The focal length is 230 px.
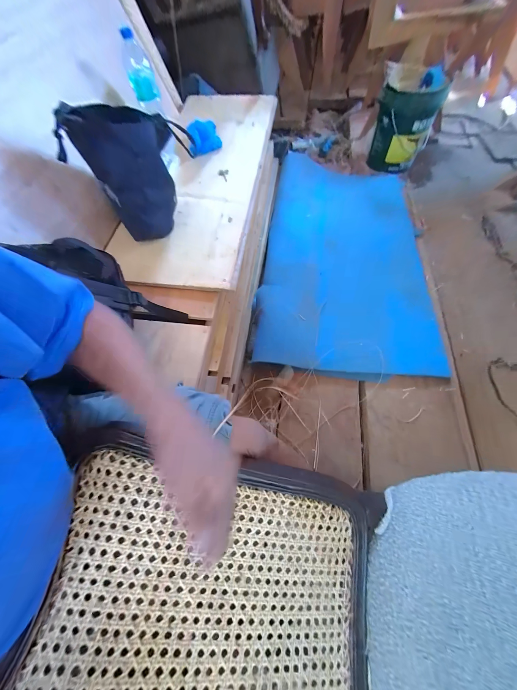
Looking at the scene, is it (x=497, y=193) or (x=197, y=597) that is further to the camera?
(x=497, y=193)

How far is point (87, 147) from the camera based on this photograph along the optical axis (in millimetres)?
510

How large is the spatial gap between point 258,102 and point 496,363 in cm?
145.9

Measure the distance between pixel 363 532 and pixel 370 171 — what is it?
181.5 cm

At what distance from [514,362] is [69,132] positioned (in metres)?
1.420

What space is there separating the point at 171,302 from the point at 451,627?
2.266ft

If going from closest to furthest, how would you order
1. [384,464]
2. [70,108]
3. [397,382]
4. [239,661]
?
[239,661] < [70,108] < [384,464] < [397,382]

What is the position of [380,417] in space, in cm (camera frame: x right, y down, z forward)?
(39.2, 23.0, 73.0)

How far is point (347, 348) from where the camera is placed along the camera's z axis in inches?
31.81

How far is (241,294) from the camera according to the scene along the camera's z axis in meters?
0.848

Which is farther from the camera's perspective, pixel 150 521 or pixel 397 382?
pixel 397 382

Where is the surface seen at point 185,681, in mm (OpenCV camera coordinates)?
(-85, 392, 265)

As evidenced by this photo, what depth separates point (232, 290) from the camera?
57.3 cm

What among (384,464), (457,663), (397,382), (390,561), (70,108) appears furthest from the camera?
(397,382)

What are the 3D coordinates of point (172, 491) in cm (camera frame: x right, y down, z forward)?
(-11.8, 20.1, 31.3)

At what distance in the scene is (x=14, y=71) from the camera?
54.1cm

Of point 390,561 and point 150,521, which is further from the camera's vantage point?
point 390,561

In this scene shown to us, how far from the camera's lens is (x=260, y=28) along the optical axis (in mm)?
1105

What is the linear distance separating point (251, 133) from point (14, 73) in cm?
64.5

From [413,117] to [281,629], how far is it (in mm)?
1917

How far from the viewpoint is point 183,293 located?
0.583 m

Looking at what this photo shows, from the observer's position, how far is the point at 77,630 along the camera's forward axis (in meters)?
0.257

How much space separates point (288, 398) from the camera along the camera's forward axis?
746 mm
